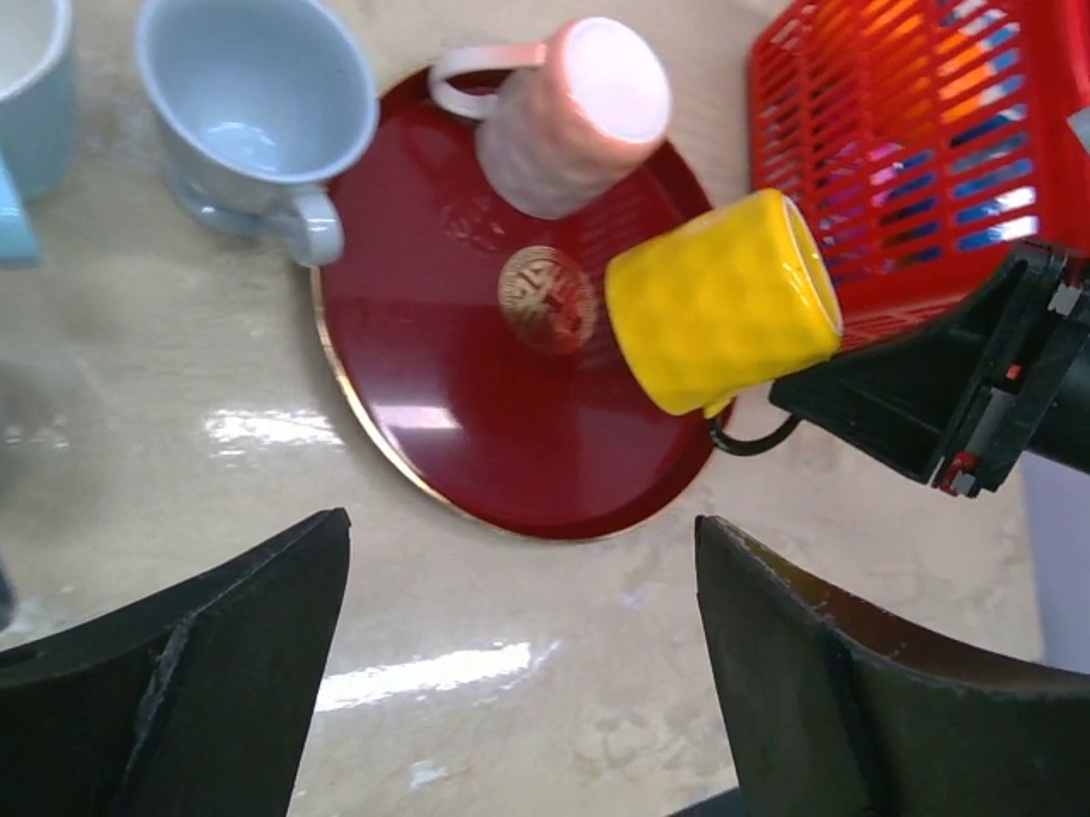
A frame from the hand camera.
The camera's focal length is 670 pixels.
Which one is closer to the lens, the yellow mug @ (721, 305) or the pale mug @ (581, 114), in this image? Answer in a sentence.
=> The yellow mug is nearer the lens.
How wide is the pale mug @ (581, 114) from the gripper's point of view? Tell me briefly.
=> Around 5 inches, I'd say.
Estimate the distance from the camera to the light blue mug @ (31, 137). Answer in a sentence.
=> It's 9 inches away.
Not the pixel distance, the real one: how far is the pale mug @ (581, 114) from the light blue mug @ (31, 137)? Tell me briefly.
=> roughly 9 inches
